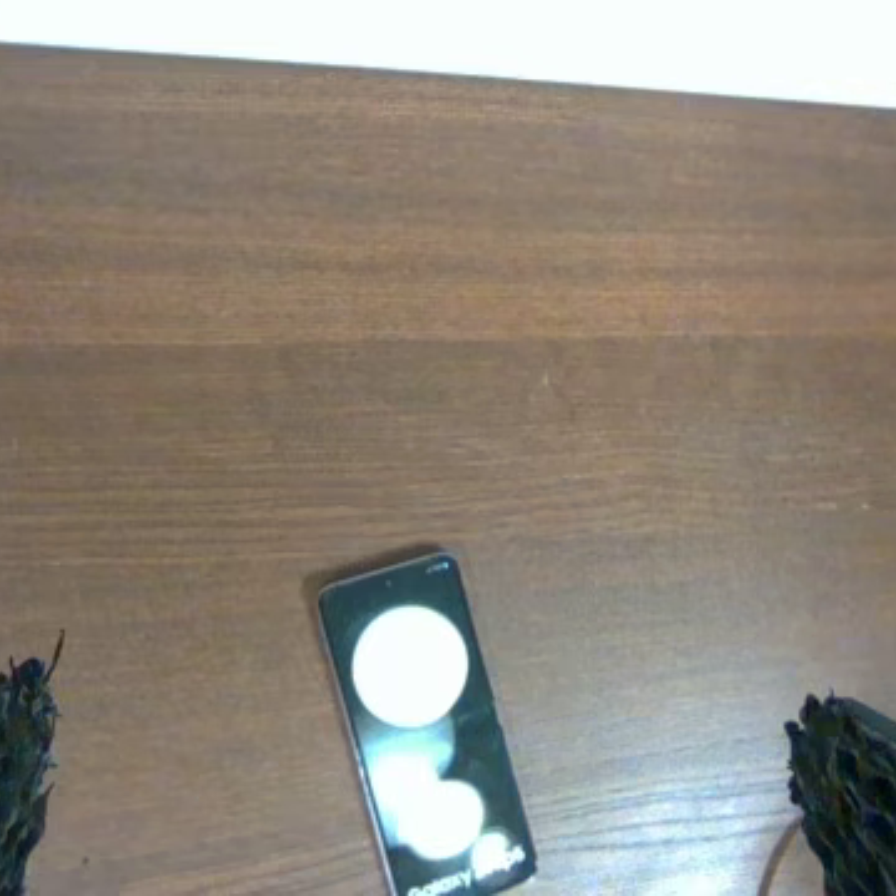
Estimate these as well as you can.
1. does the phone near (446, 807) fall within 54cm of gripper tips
Yes
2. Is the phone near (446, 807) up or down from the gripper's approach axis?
Down
